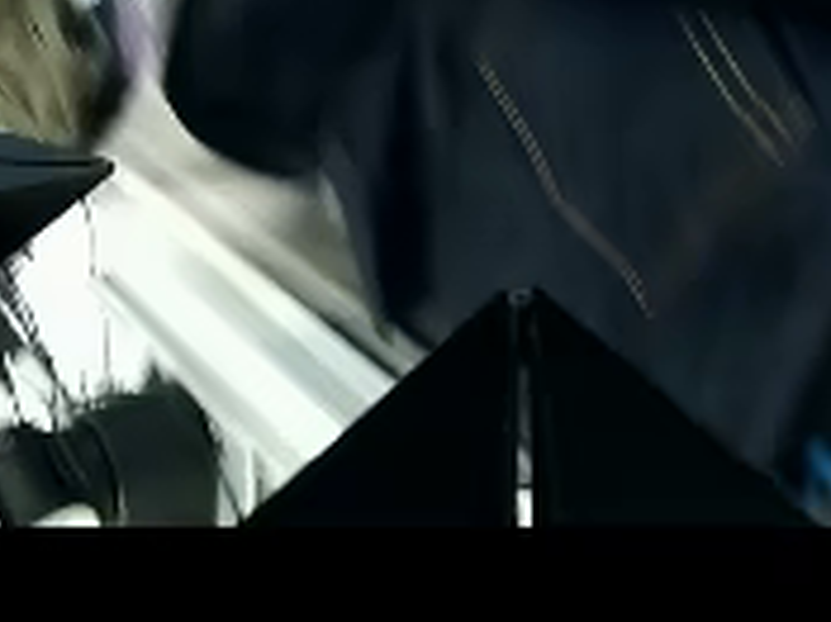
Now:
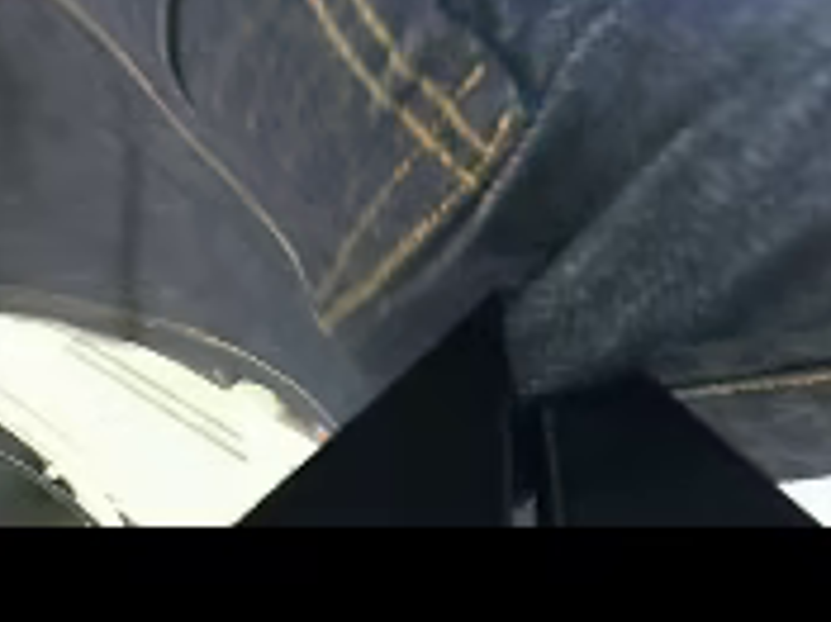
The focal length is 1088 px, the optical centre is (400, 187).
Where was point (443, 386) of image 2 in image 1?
on the gripper
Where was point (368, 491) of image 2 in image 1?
on the gripper
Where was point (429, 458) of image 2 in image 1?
on the gripper
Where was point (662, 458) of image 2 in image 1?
on the gripper
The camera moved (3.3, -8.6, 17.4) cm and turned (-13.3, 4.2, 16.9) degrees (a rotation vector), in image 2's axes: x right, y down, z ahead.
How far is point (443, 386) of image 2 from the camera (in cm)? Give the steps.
In image 1: it moves with the camera, so can't triangulate
Depth by eye: about 12.8 cm
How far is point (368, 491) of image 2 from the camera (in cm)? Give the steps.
In image 1: it moves with the camera, so can't triangulate
Depth by eye: about 10.4 cm
